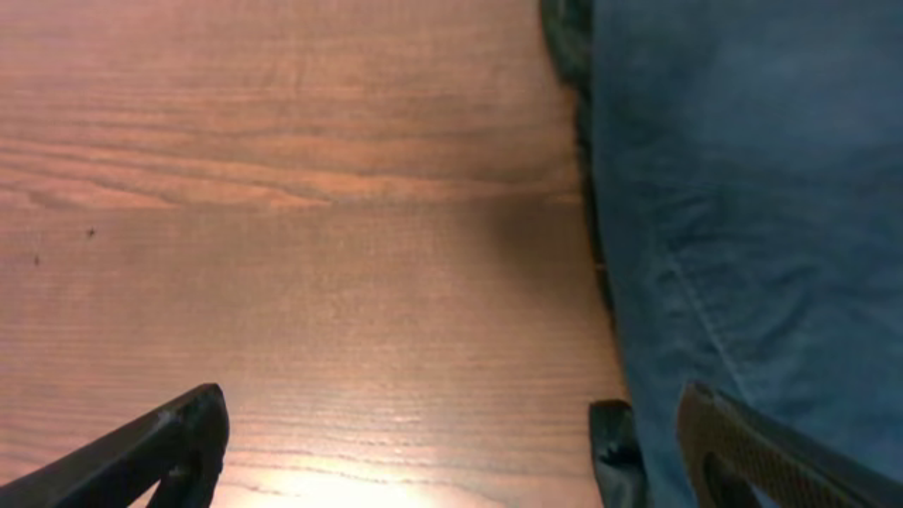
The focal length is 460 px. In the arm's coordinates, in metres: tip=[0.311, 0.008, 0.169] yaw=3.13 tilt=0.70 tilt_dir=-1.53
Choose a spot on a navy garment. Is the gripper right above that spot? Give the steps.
Navy garment: at (748, 86)
Where the gripper would land: (461, 392)
Offset right in the picture ≈ 0.178 m
Offset up in the picture ≈ 0.183 m
Picture right, in the arm's axes = (cos(yaw), sin(yaw)) = (cos(3.13), sin(3.13)) = (-1.000, 0.012)
Picture up, in the arm's axes = (-sin(yaw), cos(yaw)) = (-0.012, -1.000)
Move = offset right × picture right + offset up × picture up = 0.178 × (-1.000, 0.012) + 0.183 × (-0.012, -1.000) = (-0.180, -0.181) m
Target = tip + move = (0.311, 0.008) + (-0.180, -0.181) = (0.131, -0.173) m
Distance to move = √((-0.180)² + (-0.181)²) = 0.255 m
Lined up (within 0.02 m)? 0.255 ≥ 0.02, so no
